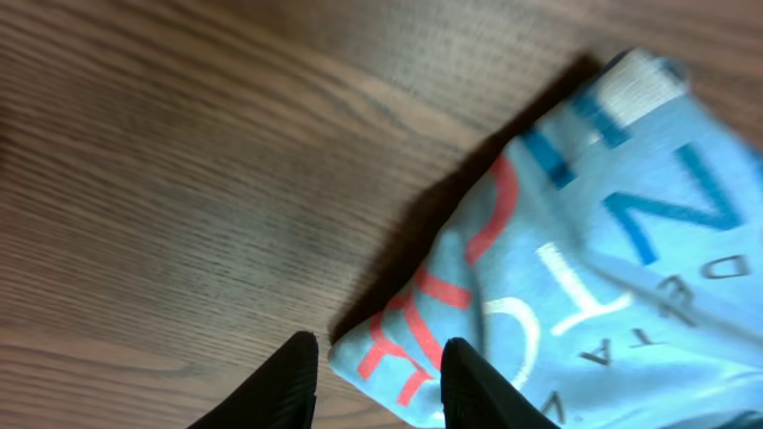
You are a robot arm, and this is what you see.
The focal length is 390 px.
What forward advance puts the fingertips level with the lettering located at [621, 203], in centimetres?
4.4
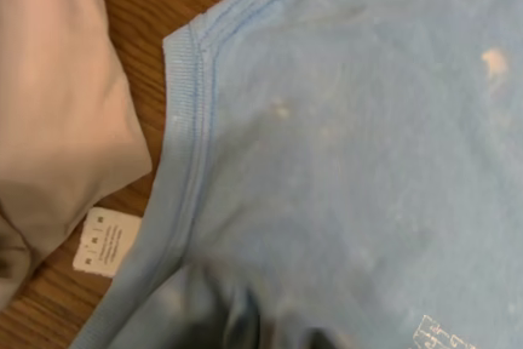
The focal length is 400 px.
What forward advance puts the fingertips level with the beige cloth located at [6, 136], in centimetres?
5.3
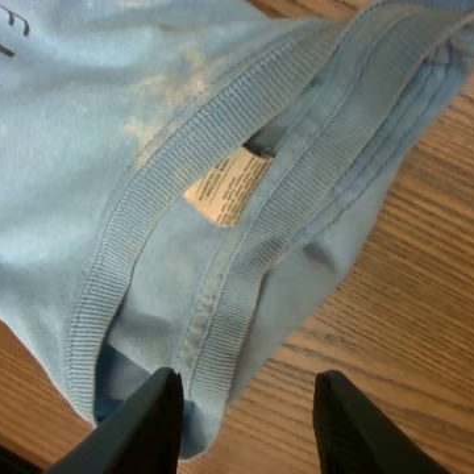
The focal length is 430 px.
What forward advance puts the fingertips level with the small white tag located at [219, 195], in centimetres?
6.4
